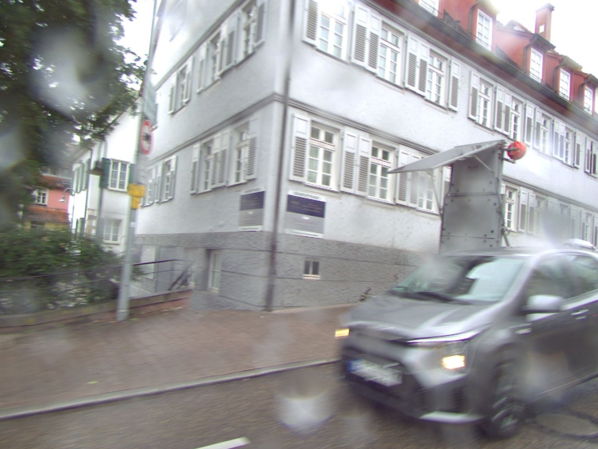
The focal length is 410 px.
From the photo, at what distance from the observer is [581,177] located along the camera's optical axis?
1767 centimetres

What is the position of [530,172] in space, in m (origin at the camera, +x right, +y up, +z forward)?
(8.20, 1.78, 15.01)

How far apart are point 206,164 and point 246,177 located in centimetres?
271

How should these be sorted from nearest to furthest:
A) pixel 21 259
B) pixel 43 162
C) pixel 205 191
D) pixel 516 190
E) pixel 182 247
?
pixel 21 259
pixel 43 162
pixel 205 191
pixel 182 247
pixel 516 190

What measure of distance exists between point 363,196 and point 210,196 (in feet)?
12.6

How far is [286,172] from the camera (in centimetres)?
855

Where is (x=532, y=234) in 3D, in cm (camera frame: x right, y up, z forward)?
(837, -37, 1516)

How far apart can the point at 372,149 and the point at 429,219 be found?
257 centimetres

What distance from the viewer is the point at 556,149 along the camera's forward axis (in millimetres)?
16130

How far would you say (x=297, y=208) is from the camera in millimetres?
8741

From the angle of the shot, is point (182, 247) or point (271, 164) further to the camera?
point (182, 247)

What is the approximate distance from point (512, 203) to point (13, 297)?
14627mm

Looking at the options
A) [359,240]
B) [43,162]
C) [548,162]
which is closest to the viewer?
[43,162]

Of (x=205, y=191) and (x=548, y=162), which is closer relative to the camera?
(x=205, y=191)

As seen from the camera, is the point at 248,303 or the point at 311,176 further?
the point at 311,176

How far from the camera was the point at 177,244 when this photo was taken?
39.1 ft

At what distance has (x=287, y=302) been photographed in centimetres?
852

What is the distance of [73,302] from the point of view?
267 inches

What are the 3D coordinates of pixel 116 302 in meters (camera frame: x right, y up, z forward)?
(-3.17, -1.30, 6.83)

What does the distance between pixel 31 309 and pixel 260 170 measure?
16.1 ft

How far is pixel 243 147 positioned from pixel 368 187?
11.0 ft

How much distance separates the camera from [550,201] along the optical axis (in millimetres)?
15978

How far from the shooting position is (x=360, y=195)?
9956mm
